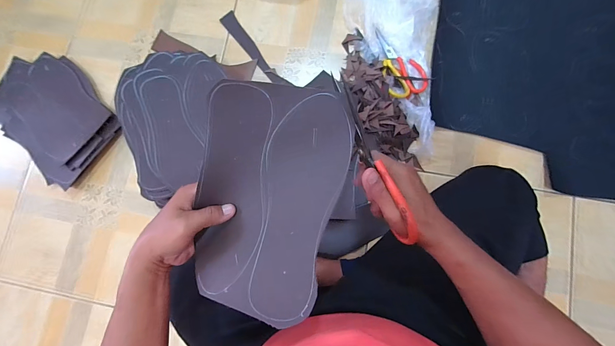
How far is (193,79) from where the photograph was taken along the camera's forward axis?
56.8 centimetres

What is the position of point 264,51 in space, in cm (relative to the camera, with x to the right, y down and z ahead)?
(-10.2, -29.1, 68.3)

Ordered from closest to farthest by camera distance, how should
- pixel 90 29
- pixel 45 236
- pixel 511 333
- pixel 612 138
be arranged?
pixel 511 333 < pixel 45 236 < pixel 90 29 < pixel 612 138

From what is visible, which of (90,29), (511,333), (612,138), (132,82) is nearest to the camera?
(511,333)

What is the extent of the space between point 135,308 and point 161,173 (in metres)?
0.287

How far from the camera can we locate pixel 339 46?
0.676m

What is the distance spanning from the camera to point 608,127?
988mm

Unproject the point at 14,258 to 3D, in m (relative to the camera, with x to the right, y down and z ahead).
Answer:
(-0.651, 0.190, 0.618)

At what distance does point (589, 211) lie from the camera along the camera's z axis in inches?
23.10

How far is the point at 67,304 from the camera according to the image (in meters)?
0.602

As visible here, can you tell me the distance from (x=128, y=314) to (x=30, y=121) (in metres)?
0.613

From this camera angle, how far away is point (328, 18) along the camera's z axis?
2.268ft

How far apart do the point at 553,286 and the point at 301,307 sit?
22.52 inches

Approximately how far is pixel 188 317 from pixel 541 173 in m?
0.721

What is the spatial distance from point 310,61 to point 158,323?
587 millimetres

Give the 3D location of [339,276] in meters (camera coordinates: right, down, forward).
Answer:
(0.056, 0.183, 0.507)

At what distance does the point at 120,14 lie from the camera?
0.724 metres

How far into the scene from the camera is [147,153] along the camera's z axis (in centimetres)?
54.6

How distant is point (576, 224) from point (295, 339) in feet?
2.010

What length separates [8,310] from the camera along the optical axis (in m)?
0.605

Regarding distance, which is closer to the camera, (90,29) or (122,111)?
(122,111)

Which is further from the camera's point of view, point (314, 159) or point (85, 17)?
point (85, 17)
